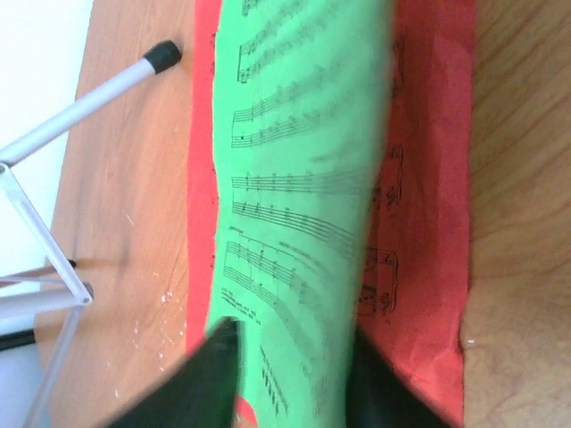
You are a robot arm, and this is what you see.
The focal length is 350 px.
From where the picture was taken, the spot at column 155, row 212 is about thirteen inches away.
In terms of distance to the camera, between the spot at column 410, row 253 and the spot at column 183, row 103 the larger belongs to the spot at column 183, row 103.
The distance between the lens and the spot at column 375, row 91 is six inches.
